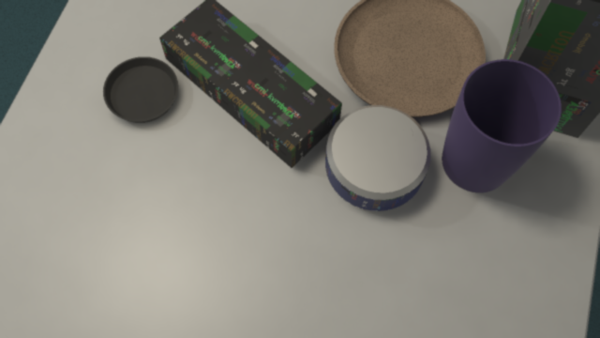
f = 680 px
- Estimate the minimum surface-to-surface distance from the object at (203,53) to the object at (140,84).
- Approx. 6 millimeters
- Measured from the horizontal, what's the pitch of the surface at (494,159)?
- Approx. 88°
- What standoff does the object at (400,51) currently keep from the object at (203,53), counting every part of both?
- Approx. 25 millimeters
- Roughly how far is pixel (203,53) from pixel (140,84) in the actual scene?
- Approx. 69 millimeters
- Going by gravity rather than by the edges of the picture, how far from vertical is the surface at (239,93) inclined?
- Approx. 90°
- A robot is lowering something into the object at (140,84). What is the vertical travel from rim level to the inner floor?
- Approx. 8 millimeters
